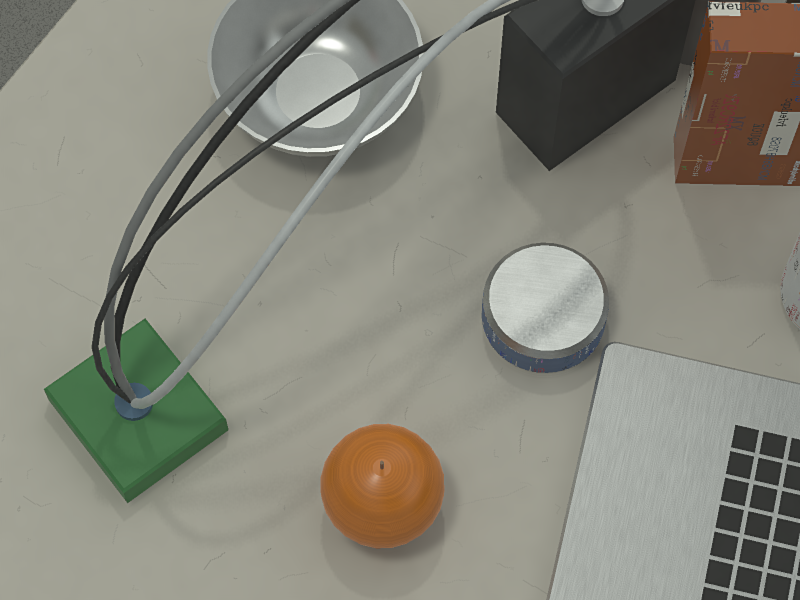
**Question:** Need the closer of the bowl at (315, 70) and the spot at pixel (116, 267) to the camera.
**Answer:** spot at pixel (116, 267)

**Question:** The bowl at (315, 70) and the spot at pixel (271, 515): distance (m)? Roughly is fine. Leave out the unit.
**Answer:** 0.3

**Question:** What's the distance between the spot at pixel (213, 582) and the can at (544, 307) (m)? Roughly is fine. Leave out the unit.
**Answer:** 0.3

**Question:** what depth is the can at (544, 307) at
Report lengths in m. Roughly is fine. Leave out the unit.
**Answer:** 1.4

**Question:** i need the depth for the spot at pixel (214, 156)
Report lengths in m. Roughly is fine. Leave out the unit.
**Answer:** 1.5

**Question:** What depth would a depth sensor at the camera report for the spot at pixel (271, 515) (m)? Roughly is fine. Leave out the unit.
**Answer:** 1.4

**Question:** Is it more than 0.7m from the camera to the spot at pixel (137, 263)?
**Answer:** yes

